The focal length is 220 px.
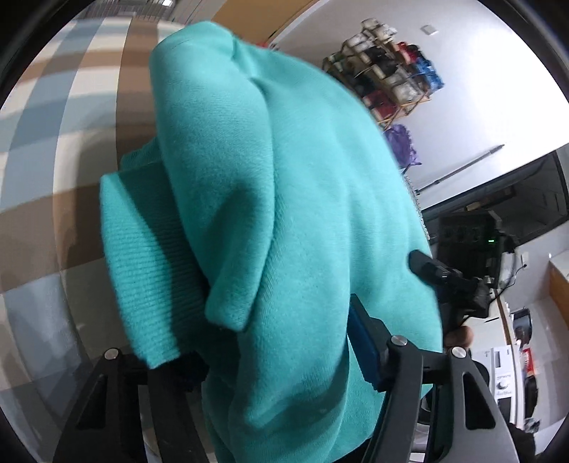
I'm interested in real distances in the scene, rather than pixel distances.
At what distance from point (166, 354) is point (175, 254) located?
1.50 inches

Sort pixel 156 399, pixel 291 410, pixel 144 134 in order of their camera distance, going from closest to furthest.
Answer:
1. pixel 156 399
2. pixel 291 410
3. pixel 144 134

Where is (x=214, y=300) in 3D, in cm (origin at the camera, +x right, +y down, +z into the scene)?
(-2.4, 2.0, 7.2)

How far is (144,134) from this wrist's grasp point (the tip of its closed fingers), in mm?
256

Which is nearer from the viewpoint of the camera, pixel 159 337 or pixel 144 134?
pixel 159 337

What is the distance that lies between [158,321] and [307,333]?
0.056 meters

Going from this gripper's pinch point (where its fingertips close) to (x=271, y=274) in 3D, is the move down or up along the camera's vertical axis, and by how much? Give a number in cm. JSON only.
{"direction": "up", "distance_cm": 2.4}

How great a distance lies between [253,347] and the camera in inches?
2.77

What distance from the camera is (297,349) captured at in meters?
0.076

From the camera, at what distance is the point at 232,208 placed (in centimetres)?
7.5

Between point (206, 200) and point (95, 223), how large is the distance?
17.1 centimetres

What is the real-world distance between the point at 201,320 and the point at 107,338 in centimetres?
14.4

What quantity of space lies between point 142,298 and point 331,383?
85 mm

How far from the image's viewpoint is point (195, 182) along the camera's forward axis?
0.072m

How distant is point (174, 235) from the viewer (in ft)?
0.253

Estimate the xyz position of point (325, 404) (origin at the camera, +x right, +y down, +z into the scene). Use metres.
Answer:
(0.018, 0.073, 0.079)

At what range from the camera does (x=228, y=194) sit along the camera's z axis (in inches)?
2.93

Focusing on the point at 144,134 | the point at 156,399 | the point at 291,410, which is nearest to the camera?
the point at 156,399

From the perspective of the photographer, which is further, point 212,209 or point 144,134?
point 144,134

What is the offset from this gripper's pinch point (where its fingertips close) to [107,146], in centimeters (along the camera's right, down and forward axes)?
(-20.6, -14.7, 4.4)

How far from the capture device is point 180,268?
0.076 meters

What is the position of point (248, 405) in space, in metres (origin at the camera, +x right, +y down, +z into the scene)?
(-0.015, 0.064, 0.069)

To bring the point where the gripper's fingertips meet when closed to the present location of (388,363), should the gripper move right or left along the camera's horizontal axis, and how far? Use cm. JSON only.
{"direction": "right", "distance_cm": 4.2}

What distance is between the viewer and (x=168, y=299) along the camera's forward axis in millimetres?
71

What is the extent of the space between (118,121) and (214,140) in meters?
0.251

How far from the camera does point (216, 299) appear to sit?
0.072 m
